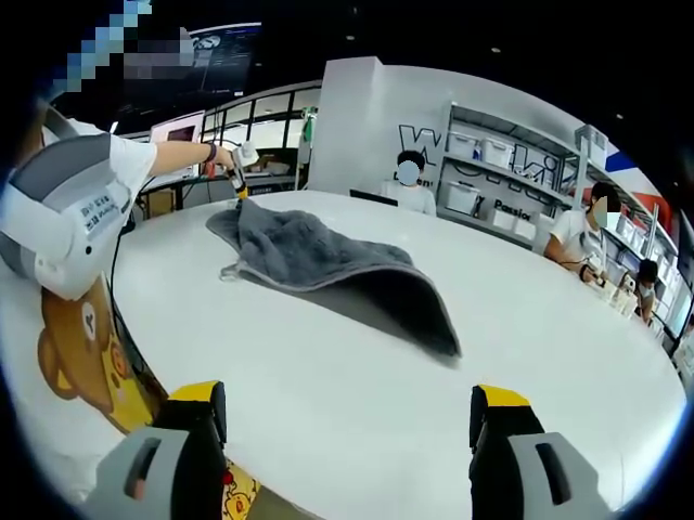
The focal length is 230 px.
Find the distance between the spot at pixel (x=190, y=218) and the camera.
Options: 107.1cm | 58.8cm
58.8cm
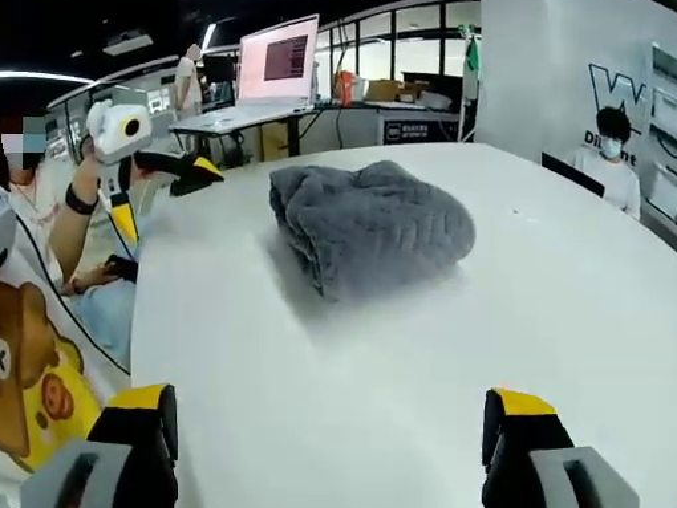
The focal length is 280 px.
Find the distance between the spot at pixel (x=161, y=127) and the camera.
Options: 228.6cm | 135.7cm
228.6cm
